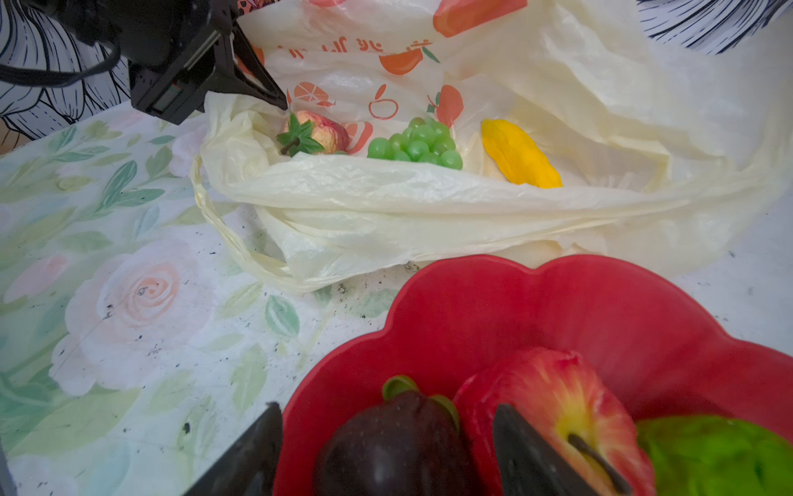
Question: In which lateral direction, left or right, does the red plate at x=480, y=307 sit relative to the gripper?
Answer: Right

Question: Move the end effector until it points at the plastic bag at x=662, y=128 — how far in each direction, sideways and vertical? (Unit: centimetres) A rough figure will do. Don't use digits.
Answer: Seventeen centimetres right / eight centimetres up

Question: How much farther forward along the approach axis is the red plate than the fingertips? (Unit: centimetres) A rough figure will do. Don't use digits.
Answer: Seven centimetres

Question: How far ahead of the fingertips is the plastic bag, measured along the gripper's pointing direction? (Unit: centimetres) A rough figure will do. Don't use digits.
Answer: Twelve centimetres

